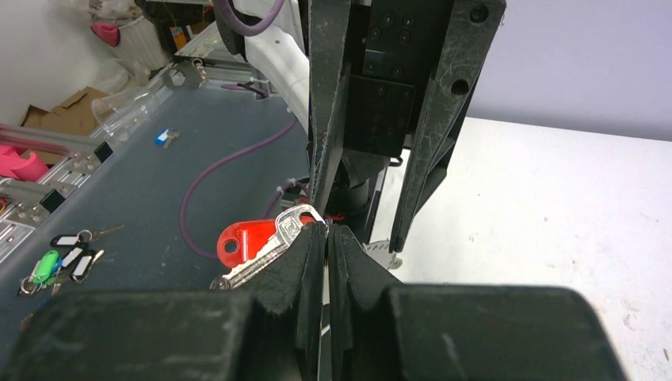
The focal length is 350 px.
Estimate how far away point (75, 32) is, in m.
2.120
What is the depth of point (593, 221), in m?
0.493
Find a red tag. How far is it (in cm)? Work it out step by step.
Position in the image: (242, 240)
Edges: (217, 253), (274, 226)
Apparent span = sqrt((274 - 217)**2 + (253 - 226)**2) = 63 px
True span ~ 2.7 cm
Depth = focal length * true span / apparent span = 350 * 2.7 / 63 = 15.0 cm
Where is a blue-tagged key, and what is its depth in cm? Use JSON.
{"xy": [163, 136], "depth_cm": 66.2}
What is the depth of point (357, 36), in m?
0.175
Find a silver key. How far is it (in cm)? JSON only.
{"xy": [265, 253], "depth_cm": 14.9}
